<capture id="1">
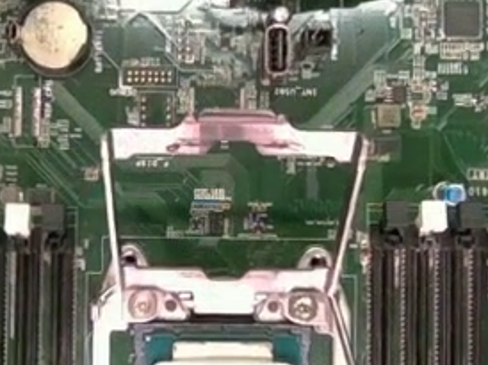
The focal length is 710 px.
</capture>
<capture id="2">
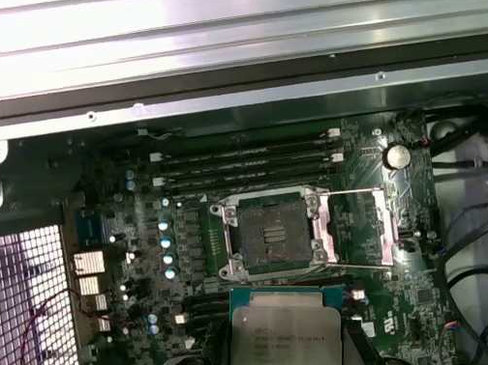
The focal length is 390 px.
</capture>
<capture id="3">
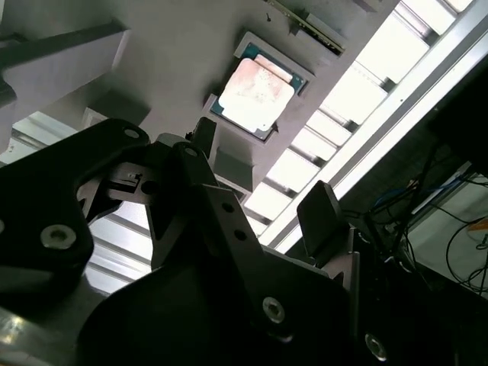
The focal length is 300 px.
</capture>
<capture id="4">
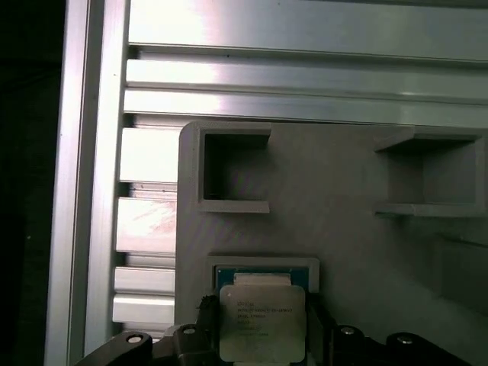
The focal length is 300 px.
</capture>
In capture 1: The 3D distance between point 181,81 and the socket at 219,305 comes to 6.8 centimetres.
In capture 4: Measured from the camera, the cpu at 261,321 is 14.9 centimetres away.
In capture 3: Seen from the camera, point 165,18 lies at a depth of 19.8 centimetres.
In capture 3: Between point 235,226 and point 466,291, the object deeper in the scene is point 466,291.
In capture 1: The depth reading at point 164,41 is 21.2 centimetres.
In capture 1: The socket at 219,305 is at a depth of 20.4 centimetres.
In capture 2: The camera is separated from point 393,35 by 34.9 centimetres.
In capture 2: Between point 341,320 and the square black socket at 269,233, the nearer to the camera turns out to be point 341,320.
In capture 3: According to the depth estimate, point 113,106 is 21.1 centimetres from the camera.
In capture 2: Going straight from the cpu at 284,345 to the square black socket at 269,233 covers 18.1 centimetres.
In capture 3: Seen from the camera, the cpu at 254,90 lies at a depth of 20.8 centimetres.
